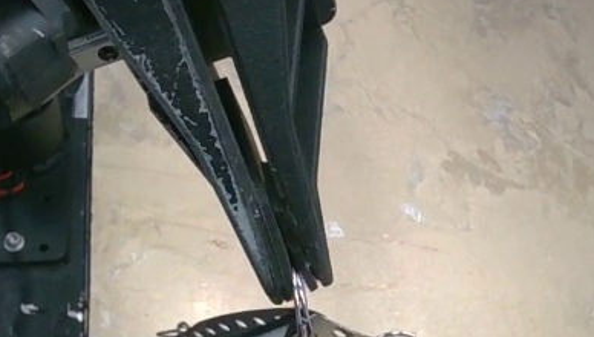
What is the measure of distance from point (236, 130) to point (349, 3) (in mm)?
553

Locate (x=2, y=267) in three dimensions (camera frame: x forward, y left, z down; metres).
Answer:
(0.453, 0.201, 0.068)

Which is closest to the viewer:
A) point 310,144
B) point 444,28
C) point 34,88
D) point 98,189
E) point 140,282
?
point 310,144

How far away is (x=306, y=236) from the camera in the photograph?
15.2 centimetres

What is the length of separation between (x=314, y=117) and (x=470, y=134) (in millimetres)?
445

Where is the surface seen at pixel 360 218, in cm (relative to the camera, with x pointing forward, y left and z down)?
(52.5, -5.0, 4.0)

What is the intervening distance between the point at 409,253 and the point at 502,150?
0.483 ft

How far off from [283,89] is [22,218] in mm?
382

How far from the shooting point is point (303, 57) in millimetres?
183

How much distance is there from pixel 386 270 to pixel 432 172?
107mm

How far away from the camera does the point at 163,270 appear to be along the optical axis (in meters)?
0.473

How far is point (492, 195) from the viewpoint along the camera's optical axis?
55.9cm

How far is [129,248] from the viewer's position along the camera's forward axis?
47.9 centimetres

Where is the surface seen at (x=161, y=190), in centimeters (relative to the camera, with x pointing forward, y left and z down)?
(51.3, 10.3, 1.8)

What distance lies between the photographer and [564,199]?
0.569 metres

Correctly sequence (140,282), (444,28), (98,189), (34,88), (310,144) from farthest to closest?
(444,28) → (98,189) → (140,282) → (34,88) → (310,144)

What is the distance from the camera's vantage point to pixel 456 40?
669mm

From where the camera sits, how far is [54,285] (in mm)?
452

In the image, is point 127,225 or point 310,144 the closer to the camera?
point 310,144

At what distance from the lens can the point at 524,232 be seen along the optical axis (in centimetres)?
54.1

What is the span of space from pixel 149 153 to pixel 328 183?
0.473ft

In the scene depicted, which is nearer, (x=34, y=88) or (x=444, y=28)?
(x=34, y=88)

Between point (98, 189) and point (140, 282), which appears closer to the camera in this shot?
point (140, 282)
